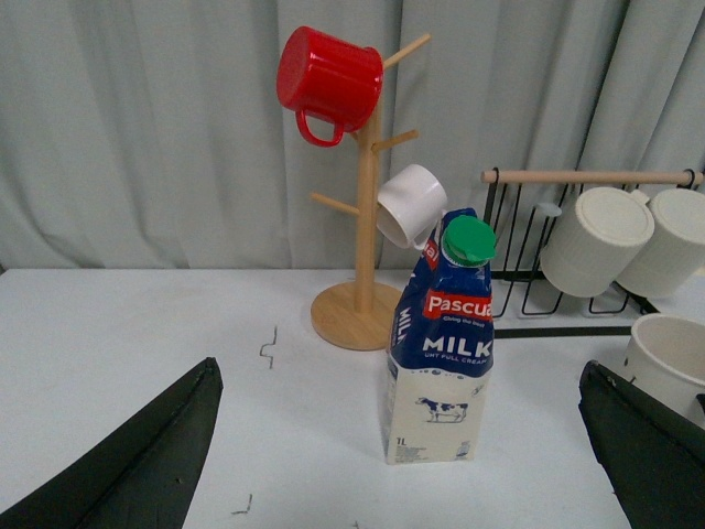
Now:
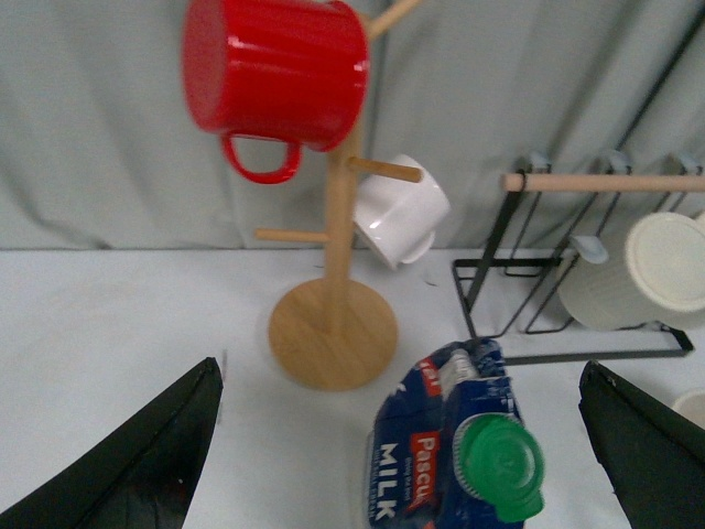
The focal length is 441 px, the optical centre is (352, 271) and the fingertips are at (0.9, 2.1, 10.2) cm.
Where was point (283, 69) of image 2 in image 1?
[335, 73]
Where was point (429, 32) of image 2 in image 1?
[423, 77]
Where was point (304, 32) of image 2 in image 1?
[348, 55]
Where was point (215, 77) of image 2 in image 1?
[298, 76]
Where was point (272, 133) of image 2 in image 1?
[326, 112]
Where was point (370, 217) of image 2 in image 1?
[391, 200]
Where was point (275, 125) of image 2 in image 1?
[329, 106]
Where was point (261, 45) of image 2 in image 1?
[325, 58]
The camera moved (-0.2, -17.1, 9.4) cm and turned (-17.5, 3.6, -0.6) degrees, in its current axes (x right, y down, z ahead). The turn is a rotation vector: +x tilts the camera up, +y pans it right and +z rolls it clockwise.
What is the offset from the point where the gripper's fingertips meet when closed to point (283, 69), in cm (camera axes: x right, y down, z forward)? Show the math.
Match in image 1: (335, 73)
Lens distortion: small
With the camera's turn undone = (335, 73) rotated by (17.5, -3.6, 0.6) degrees = (303, -124)
Shift in y = -124 - 69 = -193 px
Pixels from centre = -124 - 271 = -395 px
Depth = (focal length * move down - pixels from centre * move ahead) / shift = (441 * (-17.1) - (-395) * 9.4) / (-193) = (-7541.1 - (-3713)) / (-193) = -3828.1 / (-193) = 19.8 cm
Right of the camera = (x - centre x) * depth / focal length = (283 - 352) * 19.8 / 441 = -3.1 cm
Down from the camera = (y - centre y) * depth / focal length = (69 - 271) * 19.8 / 441 = -9.1 cm
From the fingertips = (right, down, depth) - fingertips = (-3.1, -9.1, 19.8) - (0.9, 2.1, 10.2) = (-4.0, -11.2, 9.6) cm
Between the fingers? no
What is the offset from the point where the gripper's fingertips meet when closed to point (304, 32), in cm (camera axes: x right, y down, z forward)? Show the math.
Match in image 1: (348, 55)
Lens distortion: small
With the camera's turn undone = (348, 55) rotated by (17.5, -3.6, 0.6) degrees = (319, -150)
Shift in y = -150 - 32 = -182 px
Pixels from centre = -150 - 271 = -421 px
Depth = (focal length * move down - pixels from centre * move ahead) / shift = (441 * (-17.1) - (-421) * 9.4) / (-182) = (-7541.1 - (-3957.4)) / (-182) = -3583.7 / (-182) = 19.7 cm
Right of the camera = (x - centre x) * depth / focal length = (304 - 352) * 19.7 / 441 = -2.1 cm
Down from the camera = (y - centre y) * depth / focal length = (32 - 271) * 19.7 / 441 = -10.7 cm
From the fingertips = (right, down, depth) - fingertips = (-2.1, -10.7, 19.7) - (0.9, 2.1, 10.2) = (-3.0, -12.8, 9.5) cm
Between the fingers? no
